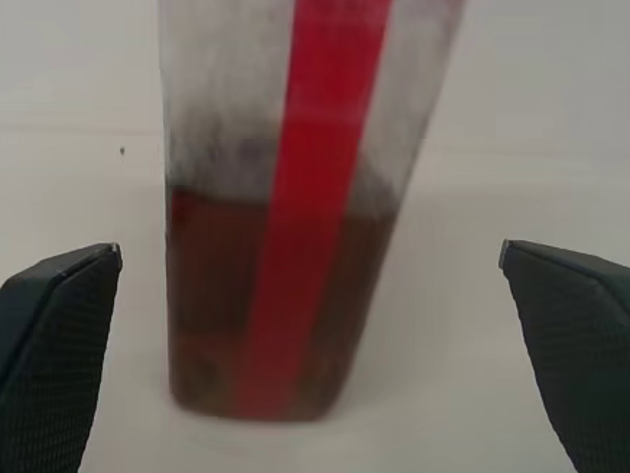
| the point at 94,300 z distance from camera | 8.6 centimetres |
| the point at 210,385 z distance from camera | 12.5 centimetres |
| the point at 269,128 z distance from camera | 9.1 centimetres |
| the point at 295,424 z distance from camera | 13.7 centimetres |
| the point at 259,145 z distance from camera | 9.3 centimetres |
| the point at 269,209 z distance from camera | 9.9 centimetres |
